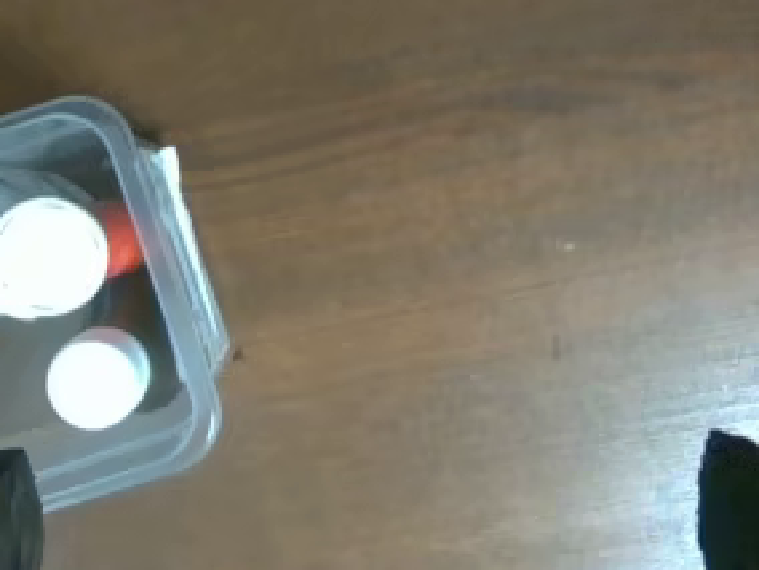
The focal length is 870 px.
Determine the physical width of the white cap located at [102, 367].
34 millimetres
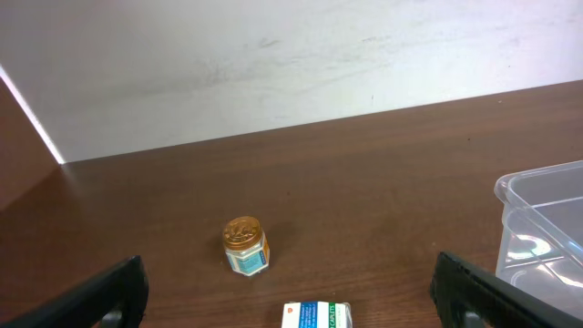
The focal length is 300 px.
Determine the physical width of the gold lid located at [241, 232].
38 millimetres
